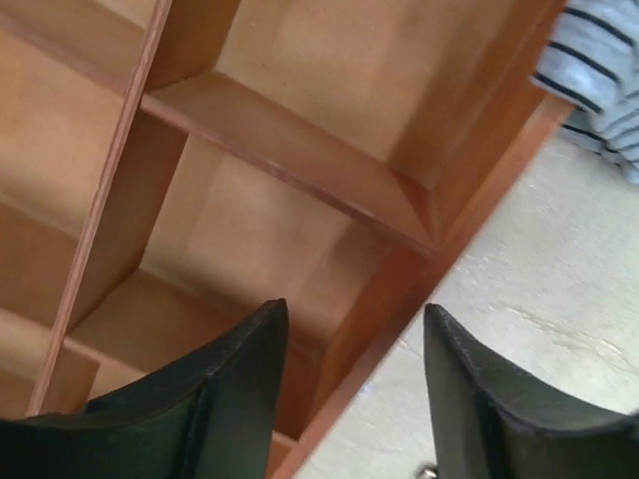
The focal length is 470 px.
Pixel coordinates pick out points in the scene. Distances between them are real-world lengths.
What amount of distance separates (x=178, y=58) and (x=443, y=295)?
4.81 inches

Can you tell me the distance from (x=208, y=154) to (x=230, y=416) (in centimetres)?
10.2

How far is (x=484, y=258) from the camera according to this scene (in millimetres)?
171

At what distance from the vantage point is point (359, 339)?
155 mm

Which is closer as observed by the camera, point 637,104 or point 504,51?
point 637,104

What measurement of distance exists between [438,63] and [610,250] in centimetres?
9.3

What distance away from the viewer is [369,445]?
0.224 meters

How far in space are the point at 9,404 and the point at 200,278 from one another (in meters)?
0.108

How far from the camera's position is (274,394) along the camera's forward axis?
0.423 feet

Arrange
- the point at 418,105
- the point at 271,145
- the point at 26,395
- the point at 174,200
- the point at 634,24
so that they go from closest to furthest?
1. the point at 634,24
2. the point at 271,145
3. the point at 418,105
4. the point at 174,200
5. the point at 26,395

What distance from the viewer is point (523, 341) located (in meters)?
0.185

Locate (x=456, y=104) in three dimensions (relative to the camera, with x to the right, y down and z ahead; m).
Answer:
(0.044, -0.043, 0.146)

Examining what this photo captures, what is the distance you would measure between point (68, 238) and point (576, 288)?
7.70 inches

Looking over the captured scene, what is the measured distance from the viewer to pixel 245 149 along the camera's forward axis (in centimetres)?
11.8

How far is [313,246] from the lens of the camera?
180 millimetres

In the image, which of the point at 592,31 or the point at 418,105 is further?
the point at 418,105

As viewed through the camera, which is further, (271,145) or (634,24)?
(271,145)

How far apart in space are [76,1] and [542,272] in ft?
0.579

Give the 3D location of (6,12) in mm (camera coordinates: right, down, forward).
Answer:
(-71, -52, 116)

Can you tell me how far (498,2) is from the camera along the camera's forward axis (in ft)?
0.431

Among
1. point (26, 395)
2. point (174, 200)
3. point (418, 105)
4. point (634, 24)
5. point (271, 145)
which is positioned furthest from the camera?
point (26, 395)

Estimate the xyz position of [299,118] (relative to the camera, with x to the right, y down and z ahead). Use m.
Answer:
(-0.006, -0.039, 0.154)

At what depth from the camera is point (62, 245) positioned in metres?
0.189
